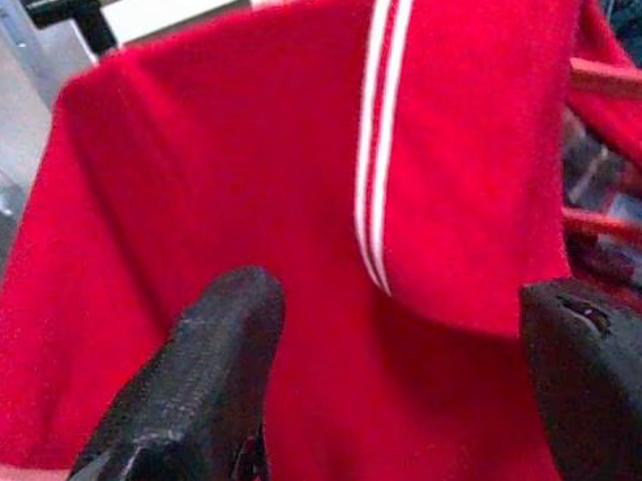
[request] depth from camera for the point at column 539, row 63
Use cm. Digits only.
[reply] 12.7
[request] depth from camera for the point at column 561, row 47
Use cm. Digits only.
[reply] 12.5
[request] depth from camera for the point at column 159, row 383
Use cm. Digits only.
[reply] 6.7
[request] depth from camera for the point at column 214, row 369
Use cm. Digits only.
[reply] 6.8
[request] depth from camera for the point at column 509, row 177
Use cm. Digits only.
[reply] 13.6
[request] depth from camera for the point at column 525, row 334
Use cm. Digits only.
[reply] 9.5
